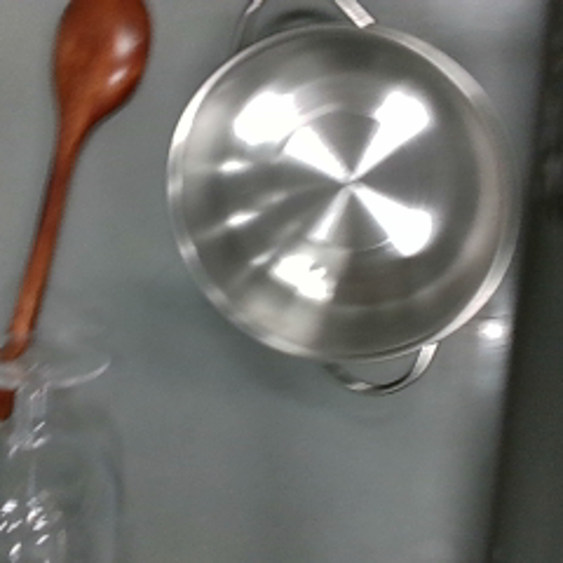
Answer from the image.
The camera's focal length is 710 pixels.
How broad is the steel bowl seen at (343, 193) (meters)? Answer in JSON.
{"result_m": 0.120}

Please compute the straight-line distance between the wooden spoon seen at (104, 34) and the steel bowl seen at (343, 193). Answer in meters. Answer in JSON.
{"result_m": 0.119}

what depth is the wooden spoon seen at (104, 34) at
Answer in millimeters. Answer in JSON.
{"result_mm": 298}

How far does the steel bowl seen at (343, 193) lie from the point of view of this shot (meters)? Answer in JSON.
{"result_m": 0.300}

